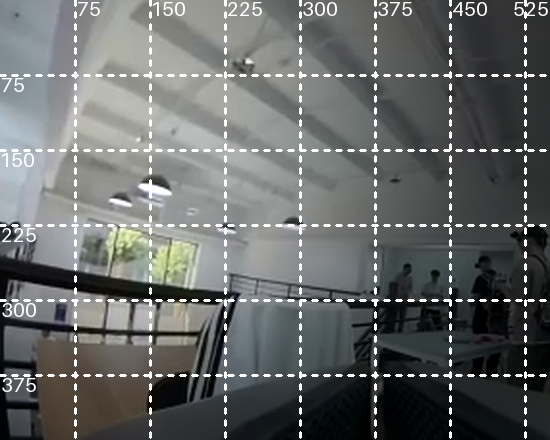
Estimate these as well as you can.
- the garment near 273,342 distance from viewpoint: 0.50 metres
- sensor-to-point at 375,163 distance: 5.77 metres
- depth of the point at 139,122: 5.60 metres
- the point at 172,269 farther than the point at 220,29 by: 3.70 metres
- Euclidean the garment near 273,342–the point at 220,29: 3.67 metres
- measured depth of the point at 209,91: 4.47 metres
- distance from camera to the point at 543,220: 3.69 metres
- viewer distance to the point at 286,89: 4.09 metres
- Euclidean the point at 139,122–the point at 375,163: 4.73 metres
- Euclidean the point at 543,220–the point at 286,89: 4.94 metres
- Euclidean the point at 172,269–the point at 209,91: 4.10 metres
